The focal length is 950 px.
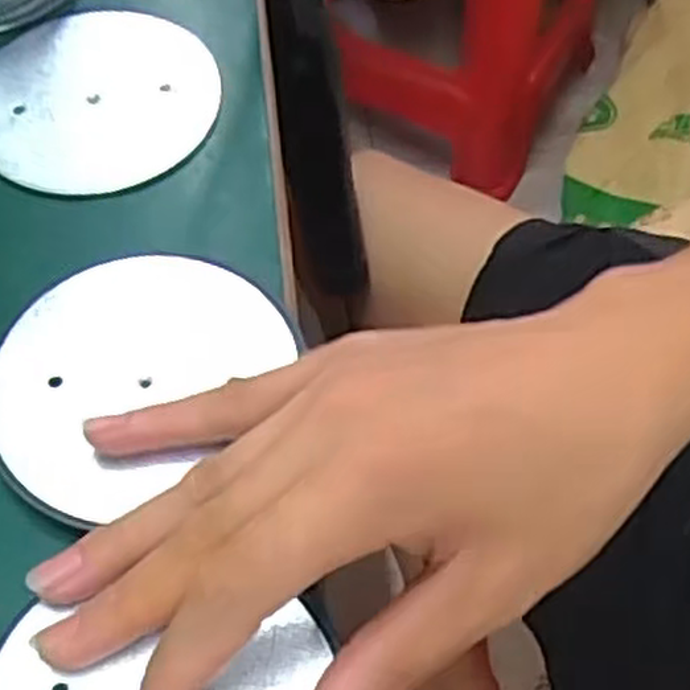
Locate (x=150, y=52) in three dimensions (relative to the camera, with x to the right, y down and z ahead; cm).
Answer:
(-7.6, -11.2, 37.9)

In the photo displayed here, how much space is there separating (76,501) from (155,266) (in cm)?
8.4

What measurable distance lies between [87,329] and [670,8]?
109.1cm

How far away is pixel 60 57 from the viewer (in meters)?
0.377

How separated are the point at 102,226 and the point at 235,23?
113mm

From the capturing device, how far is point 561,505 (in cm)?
22.7

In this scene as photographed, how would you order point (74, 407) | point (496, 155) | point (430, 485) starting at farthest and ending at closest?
point (496, 155) → point (74, 407) → point (430, 485)

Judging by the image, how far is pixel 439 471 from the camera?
0.218 m

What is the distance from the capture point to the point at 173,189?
0.342 meters

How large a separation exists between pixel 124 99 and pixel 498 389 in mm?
208

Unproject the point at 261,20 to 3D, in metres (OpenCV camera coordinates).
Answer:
(-0.035, -0.130, 0.398)

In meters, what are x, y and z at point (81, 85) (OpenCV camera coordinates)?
(-0.101, -0.098, 0.370)

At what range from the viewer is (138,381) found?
290 millimetres

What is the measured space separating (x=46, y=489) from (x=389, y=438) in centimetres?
11.7

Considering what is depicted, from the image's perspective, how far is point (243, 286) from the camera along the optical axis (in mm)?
310

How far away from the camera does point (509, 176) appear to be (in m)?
1.336

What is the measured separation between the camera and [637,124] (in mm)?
1130

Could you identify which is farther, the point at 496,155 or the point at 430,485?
the point at 496,155

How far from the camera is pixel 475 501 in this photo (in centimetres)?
22.0

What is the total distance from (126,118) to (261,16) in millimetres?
76

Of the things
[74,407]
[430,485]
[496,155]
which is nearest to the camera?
[430,485]

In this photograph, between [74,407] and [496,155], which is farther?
[496,155]
